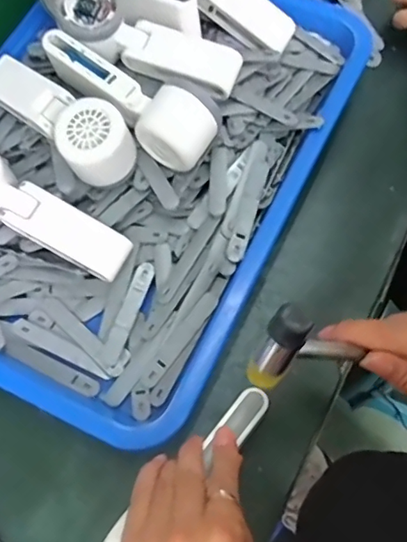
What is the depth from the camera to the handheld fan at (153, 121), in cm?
44.5
